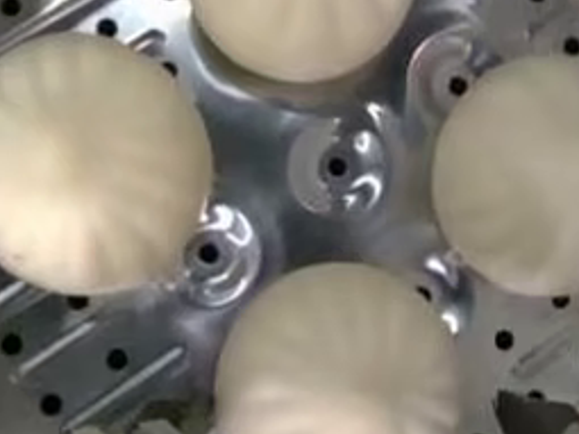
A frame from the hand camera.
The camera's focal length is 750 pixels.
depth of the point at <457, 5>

Judging by eye, the point at <457, 5> is 25.1 cm from the camera.

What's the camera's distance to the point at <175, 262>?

The distance from the camera to the point at <175, 262> is 22.4 cm.

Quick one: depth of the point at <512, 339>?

The camera is separated from the point at <512, 339> by 24.1 cm.

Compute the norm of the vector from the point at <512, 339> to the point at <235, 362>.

The distance separating the point at <512, 339> and the point at <235, 362> is roughly 9.1 cm.

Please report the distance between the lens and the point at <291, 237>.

Judging by eye, the point at <291, 237> is 24.2 cm from the camera.

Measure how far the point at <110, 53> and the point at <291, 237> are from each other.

The Euclidean distance from the point at <110, 53> to the point at <291, 237> measures 7.9 cm.

